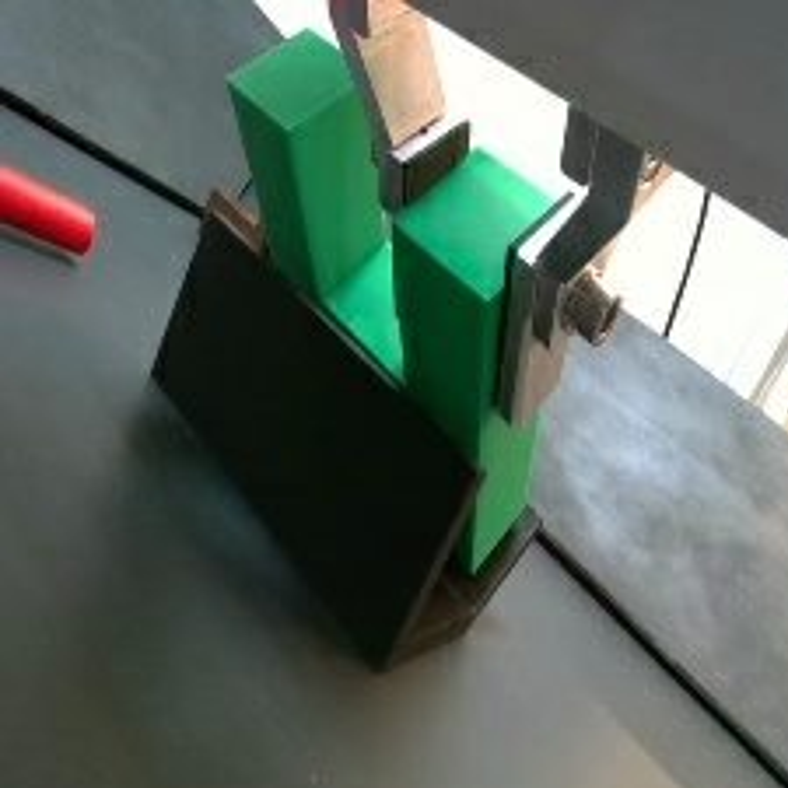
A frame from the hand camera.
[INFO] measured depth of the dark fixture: 158 mm
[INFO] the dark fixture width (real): 52 mm
